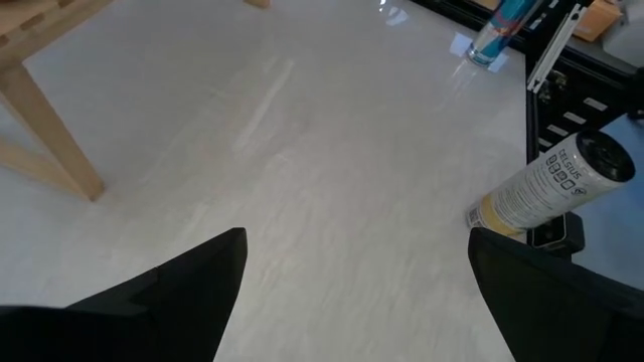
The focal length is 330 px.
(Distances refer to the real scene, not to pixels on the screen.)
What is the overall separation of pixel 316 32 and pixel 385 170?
0.258 metres

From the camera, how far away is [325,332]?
0.297 meters

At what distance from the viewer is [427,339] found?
316 mm

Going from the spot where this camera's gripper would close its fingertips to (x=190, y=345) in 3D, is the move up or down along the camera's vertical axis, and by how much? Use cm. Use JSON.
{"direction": "down", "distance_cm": 1.8}

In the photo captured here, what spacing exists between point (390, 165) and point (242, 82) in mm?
218

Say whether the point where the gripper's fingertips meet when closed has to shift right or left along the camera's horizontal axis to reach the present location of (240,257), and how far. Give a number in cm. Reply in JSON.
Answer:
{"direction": "left", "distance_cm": 3.7}

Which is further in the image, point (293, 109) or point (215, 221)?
point (293, 109)

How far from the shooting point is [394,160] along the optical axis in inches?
16.41

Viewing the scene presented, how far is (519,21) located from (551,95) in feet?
0.821

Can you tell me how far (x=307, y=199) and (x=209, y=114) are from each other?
0.155 metres

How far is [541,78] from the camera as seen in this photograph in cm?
57.7

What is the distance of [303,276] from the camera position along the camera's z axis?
31.7cm

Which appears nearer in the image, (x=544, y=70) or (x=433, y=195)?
(x=433, y=195)

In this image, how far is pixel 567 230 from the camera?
358mm

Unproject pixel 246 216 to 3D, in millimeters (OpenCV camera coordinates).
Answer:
(-80, 33, 332)

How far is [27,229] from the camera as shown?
278mm

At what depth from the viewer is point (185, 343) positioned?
0.237 ft

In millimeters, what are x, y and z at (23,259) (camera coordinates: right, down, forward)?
(-249, 63, 267)

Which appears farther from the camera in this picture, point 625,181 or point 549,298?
point 625,181

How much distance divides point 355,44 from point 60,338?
0.538 metres

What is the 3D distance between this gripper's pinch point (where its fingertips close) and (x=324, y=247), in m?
0.231

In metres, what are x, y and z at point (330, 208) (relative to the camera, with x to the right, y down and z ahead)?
(0.006, 0.027, 0.360)

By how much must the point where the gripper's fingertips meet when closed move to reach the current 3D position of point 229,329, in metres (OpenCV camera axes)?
(-0.092, 0.106, 0.170)

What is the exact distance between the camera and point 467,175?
0.436 metres

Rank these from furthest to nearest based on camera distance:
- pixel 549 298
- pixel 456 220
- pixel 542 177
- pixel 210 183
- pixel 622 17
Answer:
pixel 622 17 > pixel 456 220 > pixel 210 183 > pixel 542 177 > pixel 549 298

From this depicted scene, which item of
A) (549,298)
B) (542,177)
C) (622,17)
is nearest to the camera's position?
(549,298)

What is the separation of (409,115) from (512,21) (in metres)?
0.240
